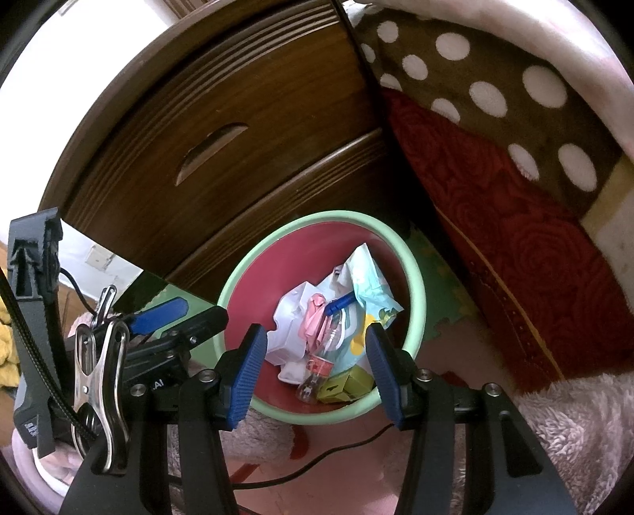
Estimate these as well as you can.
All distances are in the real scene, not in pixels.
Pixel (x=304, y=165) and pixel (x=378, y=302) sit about 16.4cm from each other.
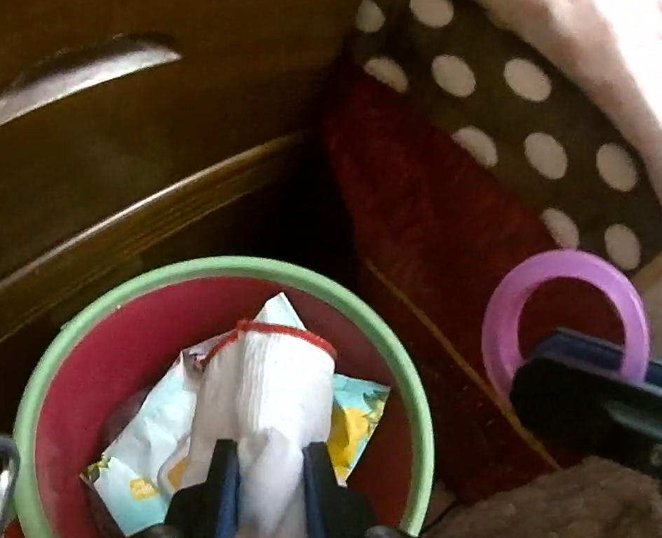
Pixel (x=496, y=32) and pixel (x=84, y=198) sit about 26.8cm from each other.
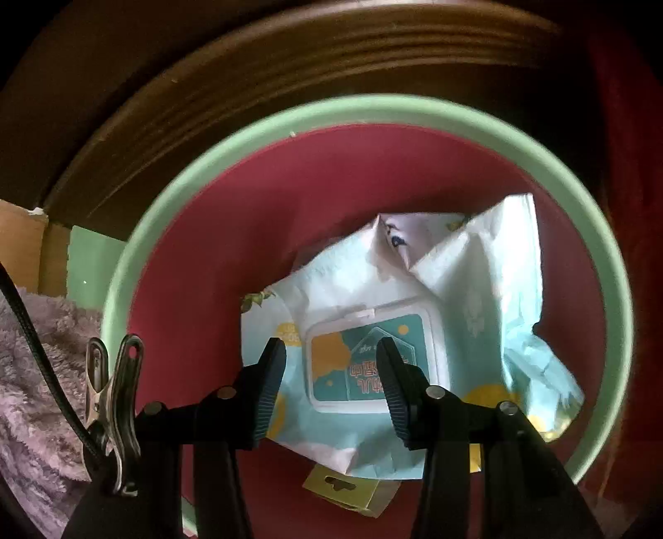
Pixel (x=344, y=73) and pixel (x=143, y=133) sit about 9.8cm from each other.
